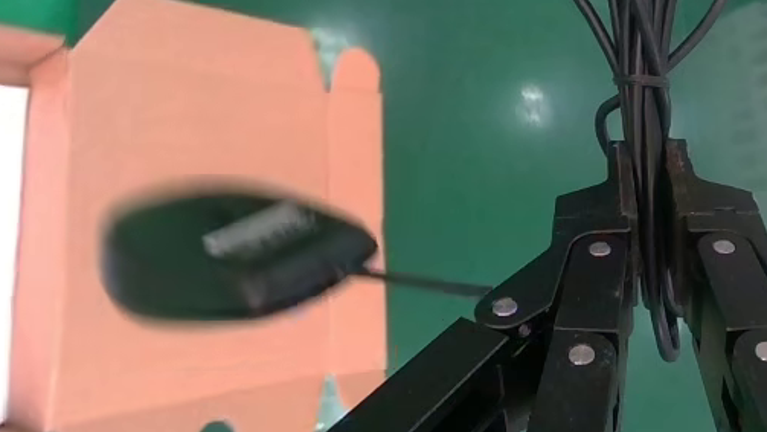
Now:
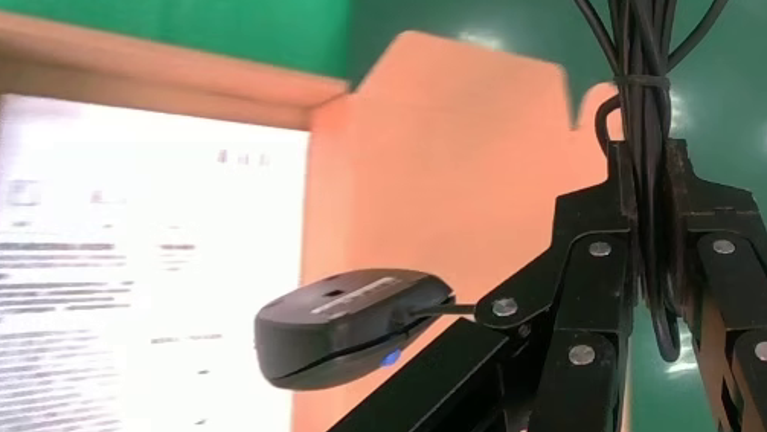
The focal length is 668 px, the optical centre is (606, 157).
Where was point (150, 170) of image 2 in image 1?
out of view
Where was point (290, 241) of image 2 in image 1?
[5, 196]
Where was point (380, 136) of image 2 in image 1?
[102, 91]
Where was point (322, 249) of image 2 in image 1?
[40, 204]
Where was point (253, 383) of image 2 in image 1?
out of view
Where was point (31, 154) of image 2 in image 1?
out of view
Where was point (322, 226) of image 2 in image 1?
[37, 178]
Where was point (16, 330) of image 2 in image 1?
out of view
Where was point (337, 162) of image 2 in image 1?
[53, 116]
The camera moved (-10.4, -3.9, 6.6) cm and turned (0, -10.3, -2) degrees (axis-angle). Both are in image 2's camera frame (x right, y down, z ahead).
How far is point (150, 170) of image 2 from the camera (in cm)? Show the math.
Match in image 1: out of view, so can't triangulate
Estimated depth ≈ 36.1 cm
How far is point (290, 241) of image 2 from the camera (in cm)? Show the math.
Match in image 1: (5, 196)
Lens distortion: too large to triangulate
Estimated depth ≈ 40.8 cm
